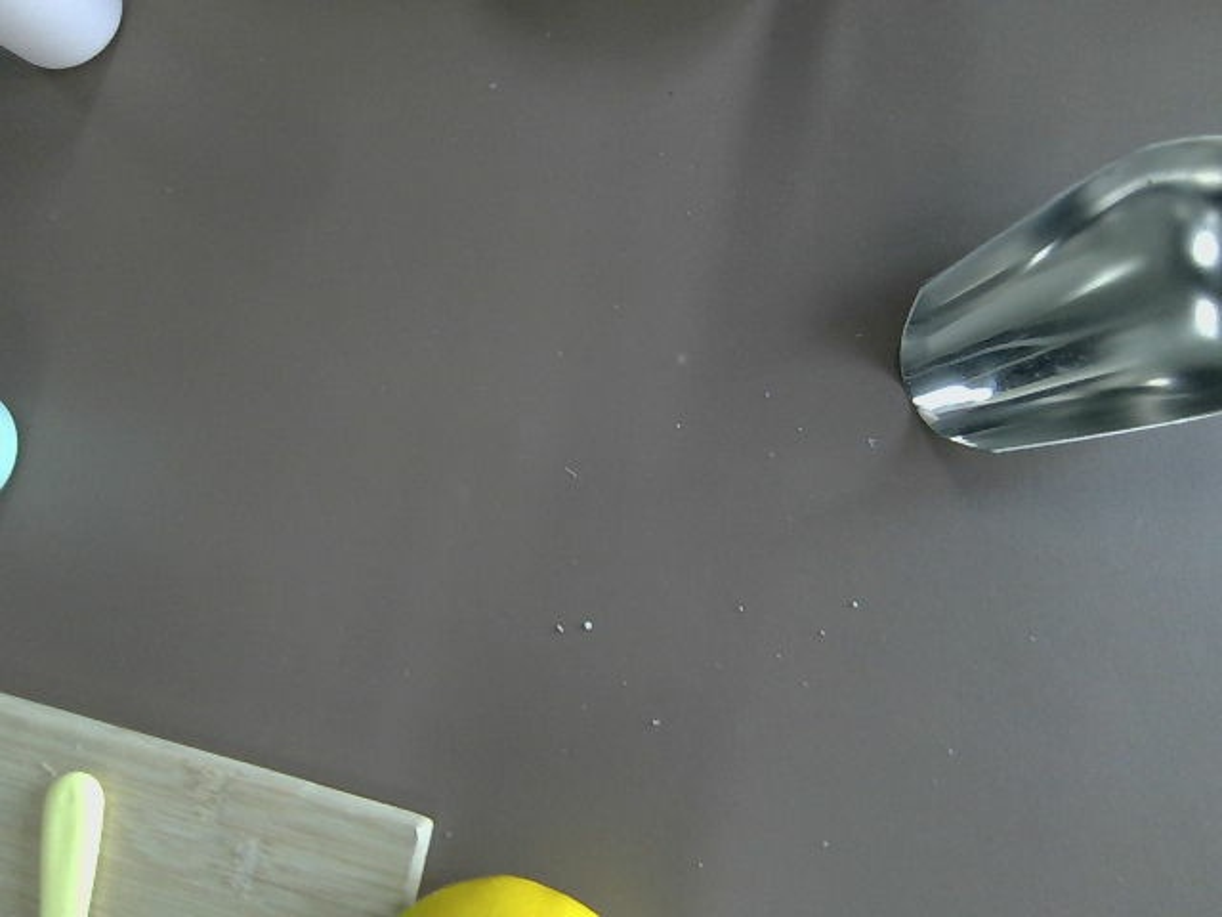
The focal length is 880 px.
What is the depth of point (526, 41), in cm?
39.3
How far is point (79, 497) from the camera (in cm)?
37.8
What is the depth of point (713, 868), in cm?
33.1
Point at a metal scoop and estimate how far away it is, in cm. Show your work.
Location: (1072, 323)
Opposite edges: (1051, 201), (1091, 436)
Span in the image = √((1091 − 1051)² + (436 − 201)²) = 238 px
Actual span ≈ 8.7 cm
Distance = focal length × actual span / span in the image = 880 × 8.7 / 238 = 32.2 cm
